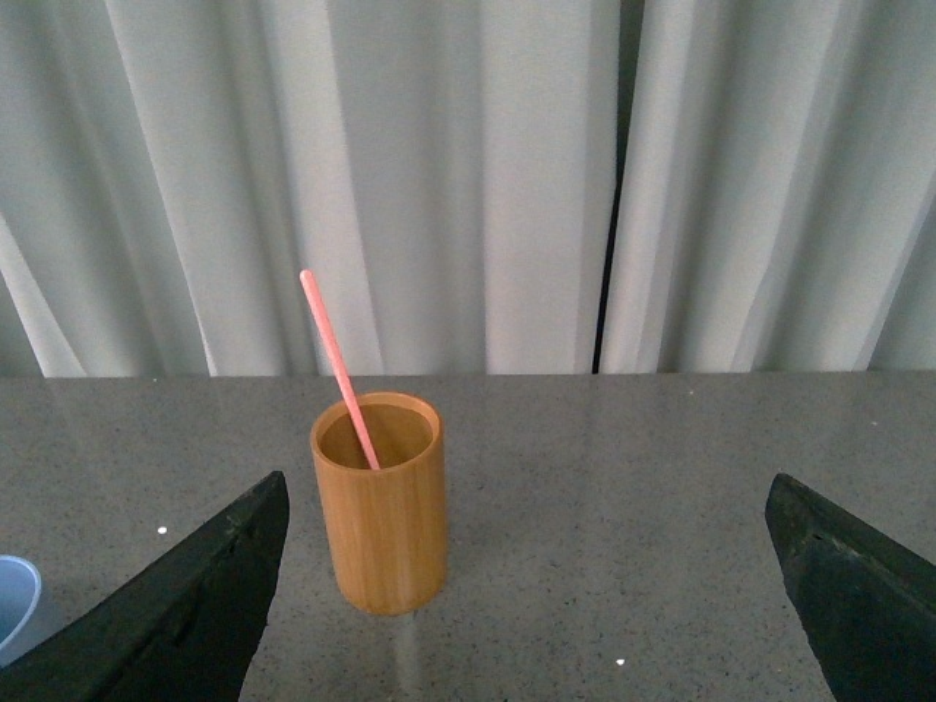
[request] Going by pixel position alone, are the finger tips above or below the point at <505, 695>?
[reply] In the camera image, the finger tips are above the point at <505, 695>.
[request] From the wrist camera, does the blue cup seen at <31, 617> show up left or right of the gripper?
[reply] From what I can see, left.
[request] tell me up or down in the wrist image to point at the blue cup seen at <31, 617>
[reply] Needs to go down.
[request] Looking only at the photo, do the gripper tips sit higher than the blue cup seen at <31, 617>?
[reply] Yes.
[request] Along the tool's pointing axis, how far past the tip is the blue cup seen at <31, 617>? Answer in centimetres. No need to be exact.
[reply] Approx. 10 cm.
